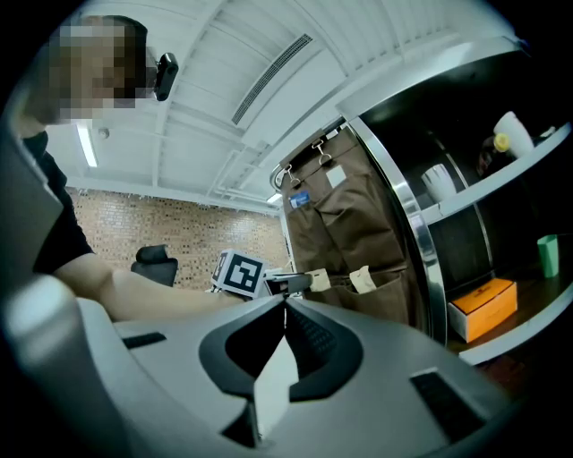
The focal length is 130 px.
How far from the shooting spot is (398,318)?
0.168 meters

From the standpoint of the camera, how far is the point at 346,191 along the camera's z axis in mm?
216

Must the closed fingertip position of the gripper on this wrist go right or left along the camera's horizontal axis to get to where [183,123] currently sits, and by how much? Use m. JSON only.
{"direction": "left", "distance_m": 1.473}

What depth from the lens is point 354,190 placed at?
210mm

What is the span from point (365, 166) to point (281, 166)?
9.18 inches

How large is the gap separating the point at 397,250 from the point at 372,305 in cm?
10.5

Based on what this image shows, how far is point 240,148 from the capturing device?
2069 mm

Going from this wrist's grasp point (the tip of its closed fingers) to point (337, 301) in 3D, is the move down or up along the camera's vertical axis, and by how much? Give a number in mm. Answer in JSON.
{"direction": "down", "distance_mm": 102}

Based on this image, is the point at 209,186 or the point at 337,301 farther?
the point at 209,186

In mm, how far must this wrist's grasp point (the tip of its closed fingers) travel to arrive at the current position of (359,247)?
192

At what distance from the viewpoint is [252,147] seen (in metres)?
1.854

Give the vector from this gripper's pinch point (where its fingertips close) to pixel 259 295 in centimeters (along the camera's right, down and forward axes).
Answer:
(-3.7, 5.5, 9.3)

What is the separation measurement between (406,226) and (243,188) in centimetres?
312.2

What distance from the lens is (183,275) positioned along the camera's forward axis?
6.318 feet

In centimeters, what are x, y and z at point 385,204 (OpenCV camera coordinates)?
(17.8, -4.3, 21.2)

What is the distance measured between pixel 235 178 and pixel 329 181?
2783mm

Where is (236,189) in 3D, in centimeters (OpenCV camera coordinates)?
(-113.5, -87.5, 288.6)

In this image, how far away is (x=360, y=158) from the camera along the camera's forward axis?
0.251 m

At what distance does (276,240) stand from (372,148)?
3484 mm

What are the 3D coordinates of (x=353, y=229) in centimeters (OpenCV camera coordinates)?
(11.8, 0.3, 22.8)

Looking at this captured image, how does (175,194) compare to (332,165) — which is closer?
(332,165)

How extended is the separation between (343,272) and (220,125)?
238.8 cm

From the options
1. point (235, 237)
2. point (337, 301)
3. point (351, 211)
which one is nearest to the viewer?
point (351, 211)

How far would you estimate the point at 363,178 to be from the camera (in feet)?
0.722

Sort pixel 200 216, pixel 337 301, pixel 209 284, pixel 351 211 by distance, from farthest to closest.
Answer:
pixel 200 216
pixel 209 284
pixel 337 301
pixel 351 211

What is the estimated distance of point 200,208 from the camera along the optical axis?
2.545m

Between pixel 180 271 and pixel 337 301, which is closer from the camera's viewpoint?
pixel 337 301
